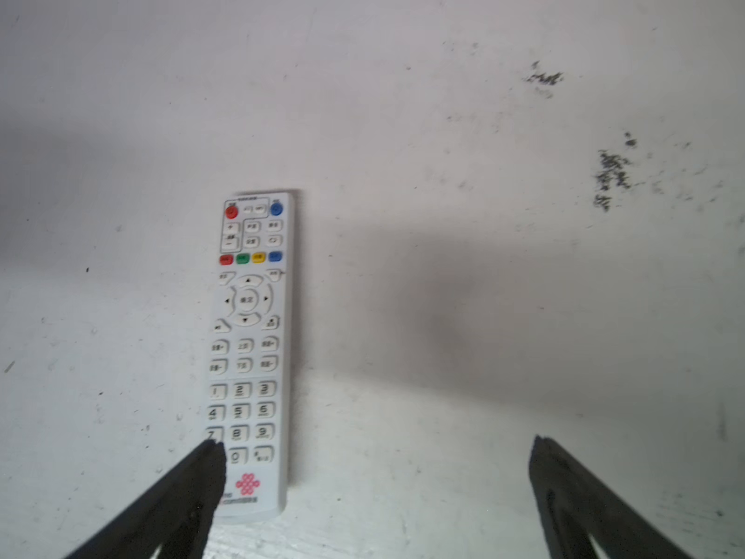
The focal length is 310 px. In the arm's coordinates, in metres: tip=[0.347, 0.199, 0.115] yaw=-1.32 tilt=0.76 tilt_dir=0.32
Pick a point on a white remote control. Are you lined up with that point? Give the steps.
White remote control: pixel (247, 369)
Spot straight below the gripper: (386, 414)
Gap right in the image ≈ -0.081 m
Gap up in the image ≈ 0.025 m
Image right, in the arm's axes = (cos(yaw), sin(yaw)) = (cos(-1.32), sin(-1.32)) = (0.248, -0.969)
Image up, in the arm's axes = (-sin(yaw), cos(yaw)) = (0.969, 0.248)
Move = gap right × image right + gap up × image up = -0.081 × (0.248, -0.969) + 0.025 × (0.969, 0.248) = (0.004, 0.085) m
Target = tip + move = (0.347, 0.199) + (0.004, 0.085) = (0.351, 0.284) m
Distance to move = √(0.004² + 0.085²) = 0.085 m
Lined up (within 0.02 m)? 0.085 ≥ 0.02, so no
